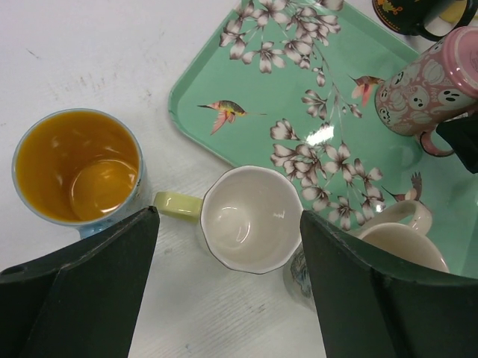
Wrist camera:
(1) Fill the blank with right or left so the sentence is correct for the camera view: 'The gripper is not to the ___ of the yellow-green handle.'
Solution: left
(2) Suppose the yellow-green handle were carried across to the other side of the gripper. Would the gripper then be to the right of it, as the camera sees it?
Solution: no
